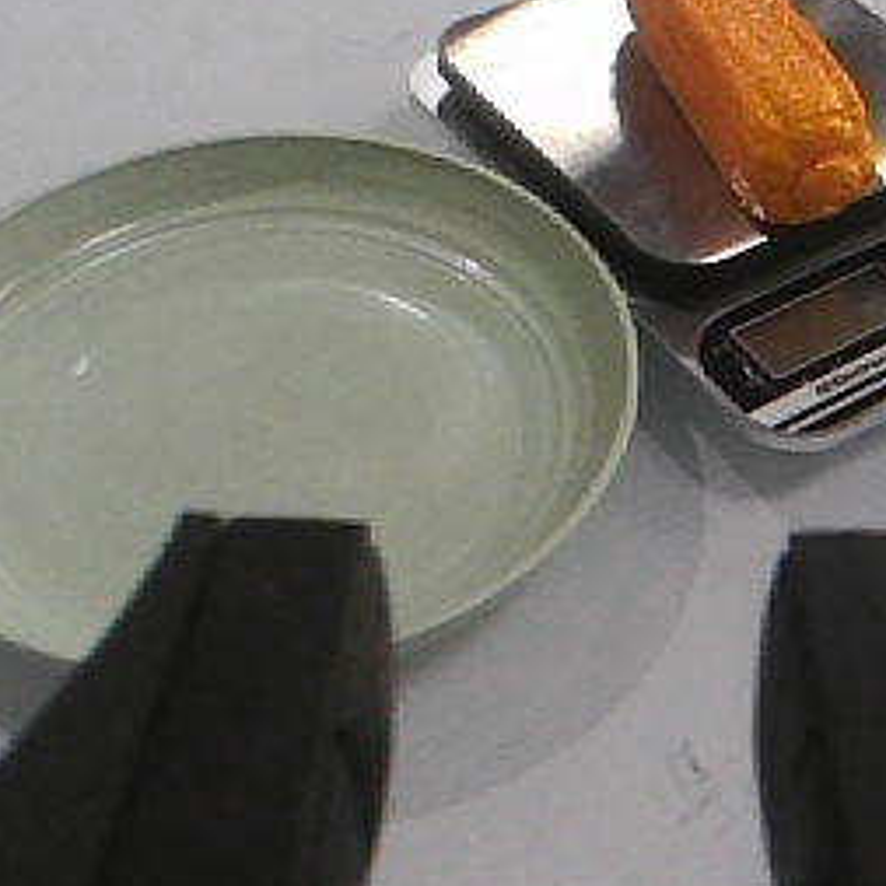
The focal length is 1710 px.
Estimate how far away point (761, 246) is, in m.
0.48
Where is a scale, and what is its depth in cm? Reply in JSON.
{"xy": [817, 330], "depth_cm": 46.8}
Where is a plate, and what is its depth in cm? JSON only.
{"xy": [281, 323], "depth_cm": 48.9}
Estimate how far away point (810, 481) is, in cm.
45.9
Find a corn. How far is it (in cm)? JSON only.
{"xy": [772, 103], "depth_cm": 46.1}
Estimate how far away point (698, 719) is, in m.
0.40
